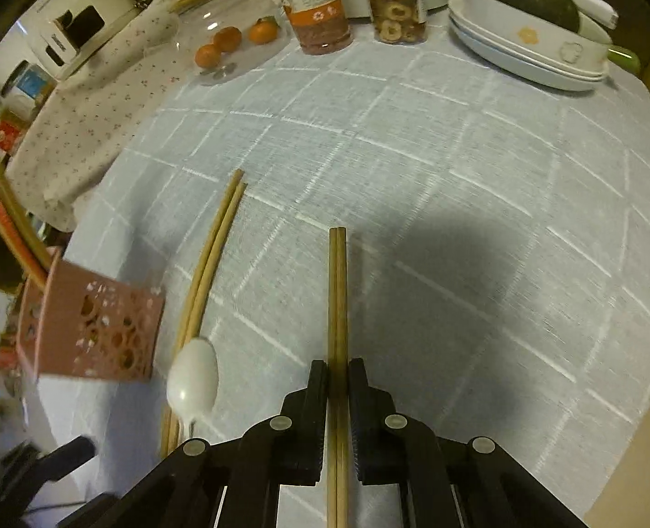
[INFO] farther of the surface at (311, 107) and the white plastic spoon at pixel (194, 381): the surface at (311, 107)
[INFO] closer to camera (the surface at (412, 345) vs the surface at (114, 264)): the surface at (412, 345)
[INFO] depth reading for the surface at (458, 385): 122 mm
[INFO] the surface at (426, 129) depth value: 175 mm
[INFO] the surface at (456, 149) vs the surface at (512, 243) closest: the surface at (512, 243)
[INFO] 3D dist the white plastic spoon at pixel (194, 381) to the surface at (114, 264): 166 mm
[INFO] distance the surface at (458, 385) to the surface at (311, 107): 226 mm
